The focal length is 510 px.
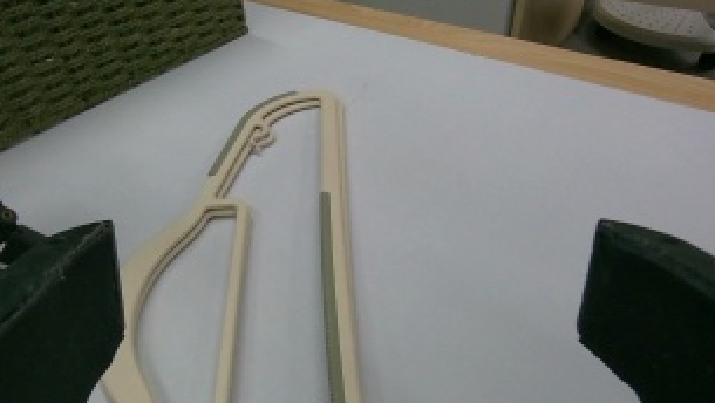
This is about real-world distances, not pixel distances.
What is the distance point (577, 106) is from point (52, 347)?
387mm

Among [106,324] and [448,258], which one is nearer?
[106,324]

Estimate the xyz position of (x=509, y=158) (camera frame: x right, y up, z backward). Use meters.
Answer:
(0.097, 0.028, -0.341)

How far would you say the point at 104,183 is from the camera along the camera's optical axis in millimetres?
331

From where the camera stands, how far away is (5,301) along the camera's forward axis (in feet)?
0.199

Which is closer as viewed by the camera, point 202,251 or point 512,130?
point 202,251

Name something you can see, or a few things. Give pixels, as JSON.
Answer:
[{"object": "hanger", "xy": [338, 279]}]

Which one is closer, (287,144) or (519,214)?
(519,214)

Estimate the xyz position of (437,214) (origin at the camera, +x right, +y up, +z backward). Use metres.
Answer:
(0.045, -0.008, -0.301)

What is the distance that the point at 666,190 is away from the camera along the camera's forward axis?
311 millimetres

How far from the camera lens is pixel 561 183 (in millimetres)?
319

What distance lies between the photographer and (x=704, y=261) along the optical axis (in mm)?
80

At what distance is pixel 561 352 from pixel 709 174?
0.171m

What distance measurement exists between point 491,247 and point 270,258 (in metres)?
0.119

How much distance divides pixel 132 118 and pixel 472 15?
4.363 ft

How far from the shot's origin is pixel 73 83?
1.286 ft

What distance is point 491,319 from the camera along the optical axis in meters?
0.244

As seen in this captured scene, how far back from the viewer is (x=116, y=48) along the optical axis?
41.0 centimetres
